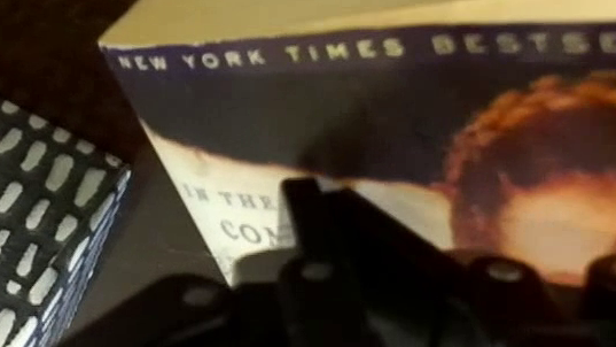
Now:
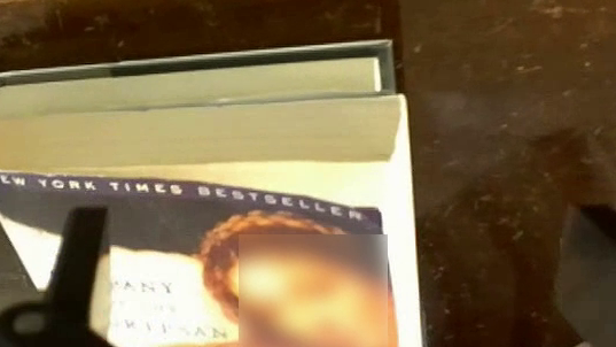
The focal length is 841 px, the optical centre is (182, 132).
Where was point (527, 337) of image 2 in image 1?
out of view
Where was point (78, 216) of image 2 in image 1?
on the gripper
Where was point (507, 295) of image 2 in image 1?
out of view
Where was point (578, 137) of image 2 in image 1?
out of view
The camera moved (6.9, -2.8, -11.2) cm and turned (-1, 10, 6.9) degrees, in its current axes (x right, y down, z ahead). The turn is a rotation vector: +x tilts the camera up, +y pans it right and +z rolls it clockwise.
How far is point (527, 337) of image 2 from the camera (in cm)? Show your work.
In image 1: out of view, so can't triangulate
Depth ≈ 36.5 cm
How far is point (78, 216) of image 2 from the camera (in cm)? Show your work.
In image 1: it moves with the camera, so can't triangulate
Depth ≈ 15.1 cm
